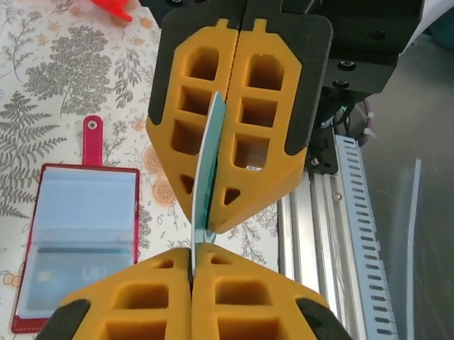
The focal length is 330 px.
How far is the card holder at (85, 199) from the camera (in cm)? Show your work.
True size ~ 10.4 cm
Opposite edges: (29, 235), (136, 255)
Apparent size = sqrt((136 - 29)**2 + (255 - 235)**2) = 109 px
Depth = focal length * true size / apparent size = 330 * 10.4 / 109 = 31.5 cm
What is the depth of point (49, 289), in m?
0.287
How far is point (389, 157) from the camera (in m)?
0.473
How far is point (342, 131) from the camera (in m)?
0.484
